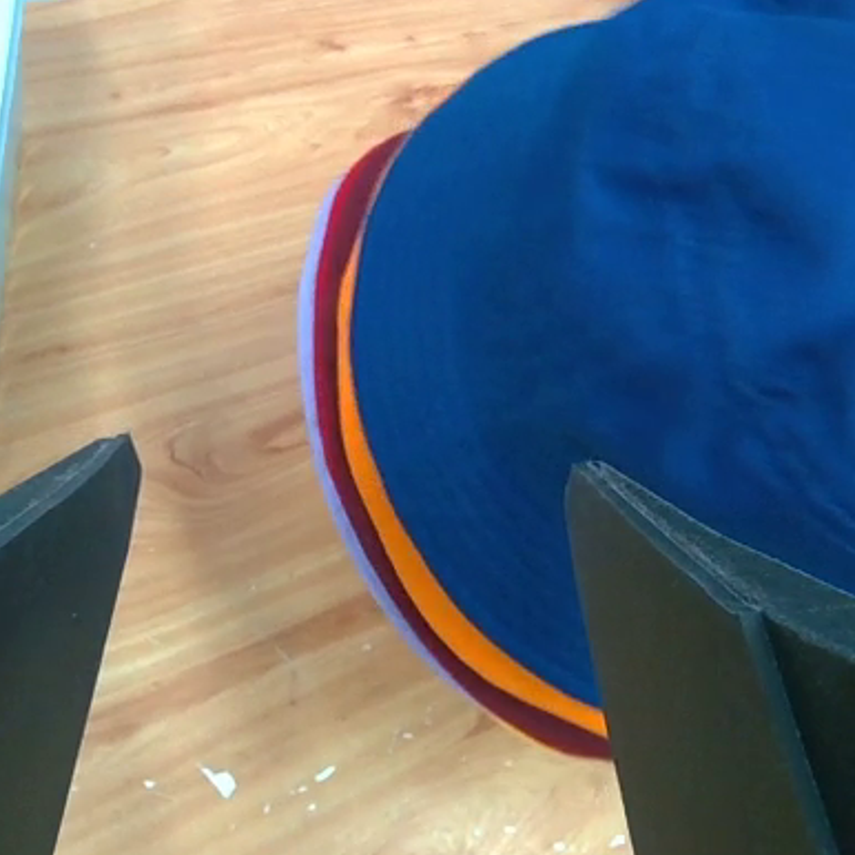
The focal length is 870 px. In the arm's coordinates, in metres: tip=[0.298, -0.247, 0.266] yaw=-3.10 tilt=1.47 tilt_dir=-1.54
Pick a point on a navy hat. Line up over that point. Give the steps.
Navy hat: pixel (718, 244)
Spot straight below the gripper: (264, 744)
Error right in the image ≈ 0.071 m
Error up in the image ≈ 0.051 m
Image right, in the arm's axes = (cos(yaw), sin(yaw)) = (cos(-3.10), sin(-3.10)) = (-0.999, -0.042)
Image up, in the arm's axes = (-sin(yaw), cos(yaw)) = (0.042, -0.999)
Move = error right · image right + error up · image up = 0.071 · (-0.999, -0.042) + 0.051 · (0.042, -0.999) = (-0.069, -0.054) m
New position = tip + move = (0.298, -0.247) + (-0.069, -0.054) = (0.229, -0.301) m
Length of the move = √((-0.069)² + (-0.054)²) = 0.088 m
Lined up to begin with (within 0.02 m)? 0.088 ≥ 0.02, so no
